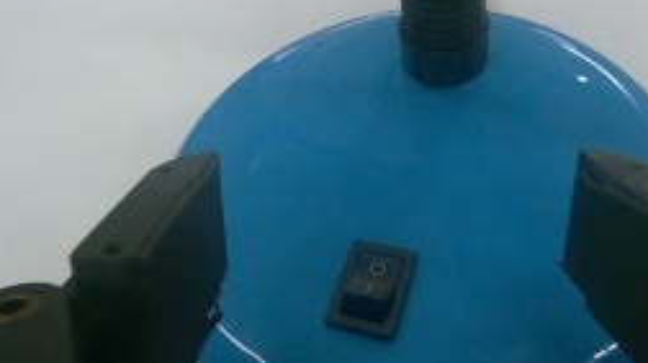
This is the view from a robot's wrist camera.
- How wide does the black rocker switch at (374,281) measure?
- ~0.014 meters
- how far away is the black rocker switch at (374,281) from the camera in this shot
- ~0.120 meters
